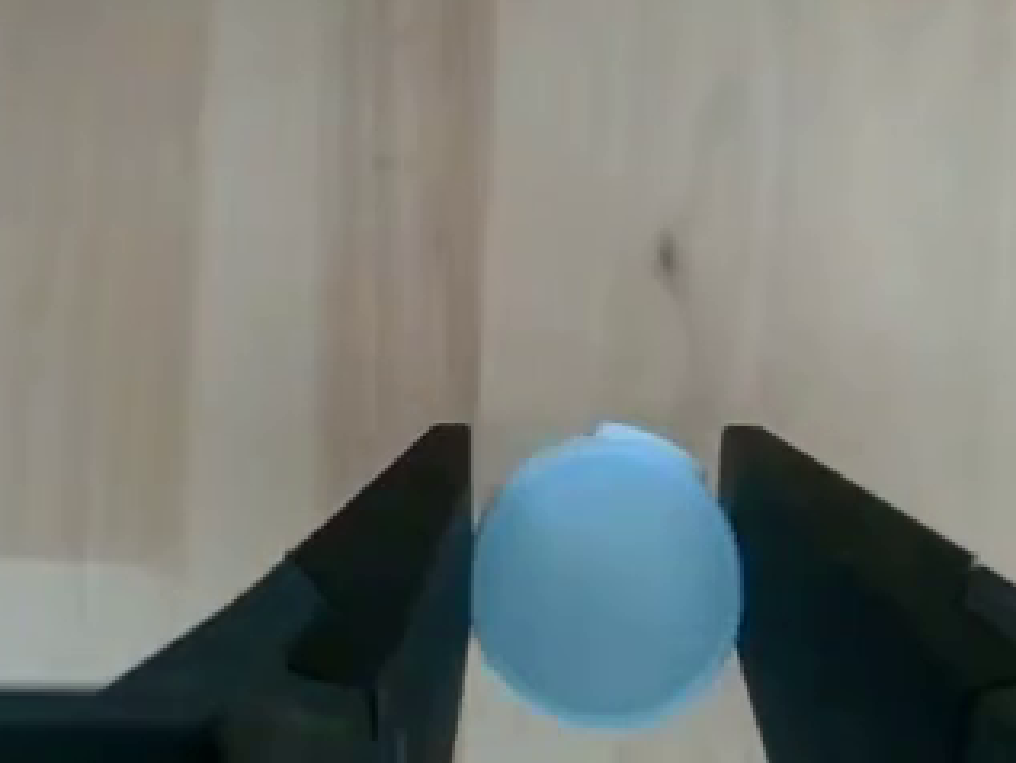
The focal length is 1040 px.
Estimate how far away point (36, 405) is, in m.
0.17
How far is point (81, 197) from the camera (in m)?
0.17
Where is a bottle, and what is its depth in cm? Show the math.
Pixel: (600, 578)
Opposite edges: (607, 424), (607, 729)
Size in pixels = 729 − 424 = 305 px
Physical size ≈ 2.7 cm
Depth = focal length × physical size / size in pixels = 1040 × 2.7 / 305 = 9.2 cm
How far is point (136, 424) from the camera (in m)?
0.17
